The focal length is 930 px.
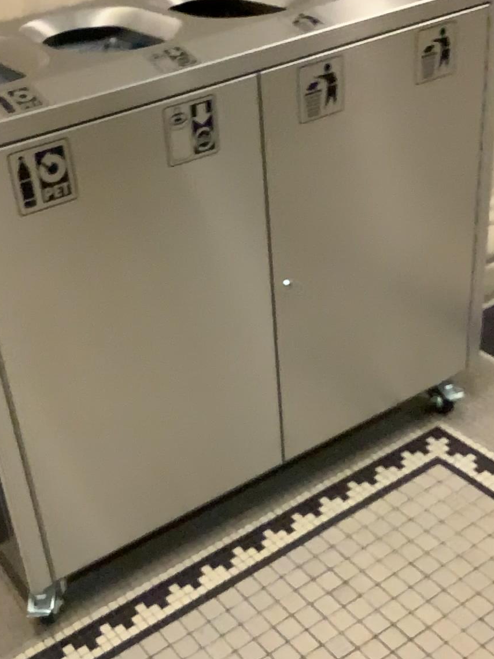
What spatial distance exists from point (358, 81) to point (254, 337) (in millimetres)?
514

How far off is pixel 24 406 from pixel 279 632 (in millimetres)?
662

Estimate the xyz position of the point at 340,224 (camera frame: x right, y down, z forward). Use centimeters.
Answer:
(18, -21, 185)

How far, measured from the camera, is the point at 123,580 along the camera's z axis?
190cm

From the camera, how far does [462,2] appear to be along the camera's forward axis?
191 centimetres

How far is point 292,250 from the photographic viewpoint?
1775 millimetres

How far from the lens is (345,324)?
1.98m

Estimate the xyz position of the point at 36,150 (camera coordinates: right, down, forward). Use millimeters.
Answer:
(-315, -268, 1381)

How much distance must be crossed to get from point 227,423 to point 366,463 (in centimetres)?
47

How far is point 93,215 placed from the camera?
1.48m

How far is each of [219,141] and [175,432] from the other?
559 mm

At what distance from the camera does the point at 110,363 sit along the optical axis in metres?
1.62

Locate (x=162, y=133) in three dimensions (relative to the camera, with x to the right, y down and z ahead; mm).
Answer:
(-136, -316, 1495)

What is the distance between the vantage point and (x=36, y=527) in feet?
5.44

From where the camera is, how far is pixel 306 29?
69.0 inches

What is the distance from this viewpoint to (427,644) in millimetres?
1720
